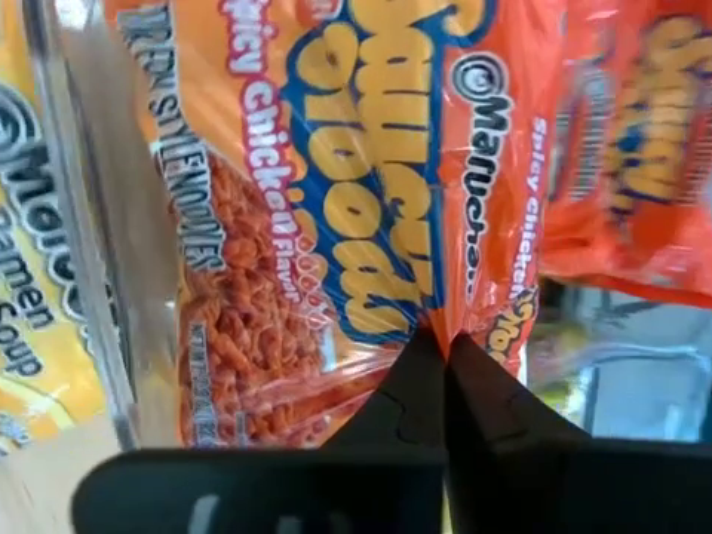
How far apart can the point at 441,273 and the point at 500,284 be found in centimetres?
1.7

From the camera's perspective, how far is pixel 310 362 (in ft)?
0.376

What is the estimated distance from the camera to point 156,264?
0.193 m

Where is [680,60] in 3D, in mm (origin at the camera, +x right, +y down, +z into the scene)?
(132, -84, 185)

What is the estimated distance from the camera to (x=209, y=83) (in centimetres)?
10.7

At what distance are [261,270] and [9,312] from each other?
86 mm

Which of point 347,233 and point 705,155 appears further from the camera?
point 705,155

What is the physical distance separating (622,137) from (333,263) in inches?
6.46

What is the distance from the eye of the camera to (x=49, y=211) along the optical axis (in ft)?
0.461

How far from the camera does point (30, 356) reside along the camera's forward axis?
0.500ft

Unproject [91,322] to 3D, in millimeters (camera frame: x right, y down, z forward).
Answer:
(-85, 18, 158)

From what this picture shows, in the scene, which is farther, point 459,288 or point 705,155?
point 705,155

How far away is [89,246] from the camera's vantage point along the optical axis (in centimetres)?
15.1

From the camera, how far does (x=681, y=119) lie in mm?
190

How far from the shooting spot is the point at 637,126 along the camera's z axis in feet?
0.651

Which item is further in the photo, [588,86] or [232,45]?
[588,86]

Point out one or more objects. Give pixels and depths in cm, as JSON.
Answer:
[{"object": "red packet", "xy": [347, 193], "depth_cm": 10.3}]

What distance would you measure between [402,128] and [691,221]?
0.174 meters
